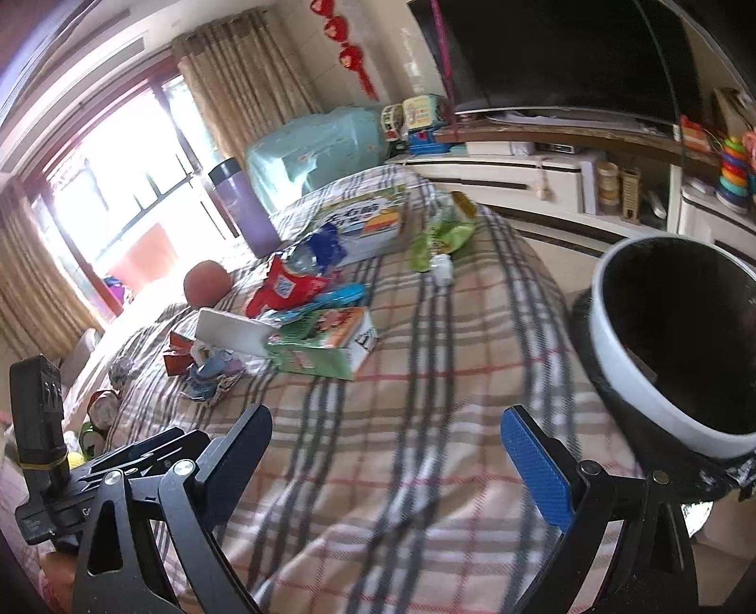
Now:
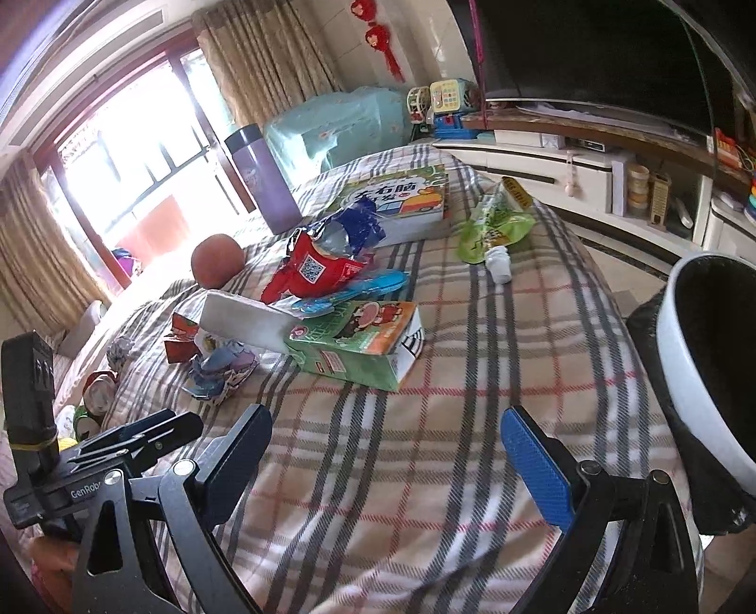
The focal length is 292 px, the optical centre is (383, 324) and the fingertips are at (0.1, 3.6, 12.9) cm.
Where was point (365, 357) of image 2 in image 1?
[324, 351]
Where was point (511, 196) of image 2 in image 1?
[459, 209]
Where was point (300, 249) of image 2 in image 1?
[274, 270]
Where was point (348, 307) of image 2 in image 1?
[314, 315]
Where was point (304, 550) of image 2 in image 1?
[280, 513]
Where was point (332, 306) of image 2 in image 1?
[300, 315]
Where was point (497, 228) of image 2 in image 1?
[440, 239]
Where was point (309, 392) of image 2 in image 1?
[285, 386]
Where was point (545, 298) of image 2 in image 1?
[482, 294]
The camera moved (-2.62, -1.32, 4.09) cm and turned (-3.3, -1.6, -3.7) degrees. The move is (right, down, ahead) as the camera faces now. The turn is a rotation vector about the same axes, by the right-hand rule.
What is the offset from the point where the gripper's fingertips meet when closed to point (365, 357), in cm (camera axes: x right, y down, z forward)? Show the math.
Match in image 1: (324, 351)
Lens distortion: small
Without the rotation = (324, 351) rotated by (3.3, 1.6, 3.7) degrees = (332, 330)
Parallax in x = 332 - 365 = -33 px
Pixels from centre = 332 - 383 = -51 px
Depth = (focal length * move right - pixels from centre * move ahead) / parallax = (292 * (-2.62) - (-51) * 4.09) / (-33) = (-765.04 - (-208.59)) / (-33) = -556.45 / (-33) = 16.9 cm
Right of the camera = (x - centre x) * depth / focal length = (365 - 383) * 16.9 / 292 = -1.0 cm
Down from the camera = (y - centre y) * depth / focal length = (357 - 324) * 16.9 / 292 = 1.9 cm
Offset = (right, down, depth) - fingertips = (-1.0, 1.9, 16.9) - (0.1, 3.6, 12.9) = (-1.1, -1.7, 4.0) cm
Between the fingers? no
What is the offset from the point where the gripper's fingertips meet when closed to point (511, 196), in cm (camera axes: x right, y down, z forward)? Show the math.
Match in image 1: (459, 209)
Lens distortion: too large to triangulate
Estimated depth: about 25.4 cm
Right of the camera: about 12.9 cm
Down from the camera: about -12.9 cm
Offset = (right, down, depth) - fingertips = (12.9, -12.9, 25.4) - (0.1, 3.6, 12.9) = (12.8, -16.5, 12.5) cm
Between the fingers? no
